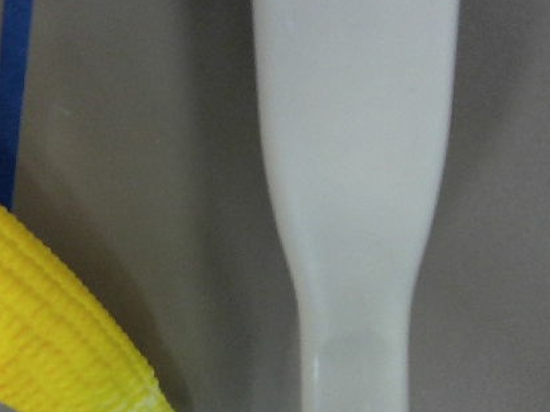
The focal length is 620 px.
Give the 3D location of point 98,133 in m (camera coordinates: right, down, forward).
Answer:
(-0.059, -0.025, 0.212)

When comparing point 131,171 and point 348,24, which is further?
point 131,171

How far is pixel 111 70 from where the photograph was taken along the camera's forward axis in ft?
0.670

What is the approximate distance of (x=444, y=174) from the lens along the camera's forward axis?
197 mm

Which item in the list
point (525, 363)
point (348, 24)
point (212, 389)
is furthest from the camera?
point (212, 389)

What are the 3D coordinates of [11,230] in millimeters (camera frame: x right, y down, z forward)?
(-80, 8, 190)

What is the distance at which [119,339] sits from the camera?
0.203m

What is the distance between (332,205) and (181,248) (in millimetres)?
100

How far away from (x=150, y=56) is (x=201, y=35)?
0.72 inches

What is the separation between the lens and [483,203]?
7.77 inches

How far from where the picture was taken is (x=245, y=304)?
222 millimetres

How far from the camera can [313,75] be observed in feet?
0.420

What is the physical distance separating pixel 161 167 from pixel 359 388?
0.109 metres

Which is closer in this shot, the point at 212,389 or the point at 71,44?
the point at 71,44

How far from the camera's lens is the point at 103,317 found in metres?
0.200

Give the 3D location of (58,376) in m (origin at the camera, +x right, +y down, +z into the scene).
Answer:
(-0.067, 0.053, 0.194)

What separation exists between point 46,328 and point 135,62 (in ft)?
0.288

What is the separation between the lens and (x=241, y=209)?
212 mm

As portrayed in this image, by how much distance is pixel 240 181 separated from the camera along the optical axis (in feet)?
0.684

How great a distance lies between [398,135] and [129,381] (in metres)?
0.128

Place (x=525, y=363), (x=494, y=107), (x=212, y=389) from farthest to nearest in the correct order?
(x=212, y=389) > (x=525, y=363) > (x=494, y=107)

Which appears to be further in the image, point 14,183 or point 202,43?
point 14,183

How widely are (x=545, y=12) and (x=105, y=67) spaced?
0.449ft
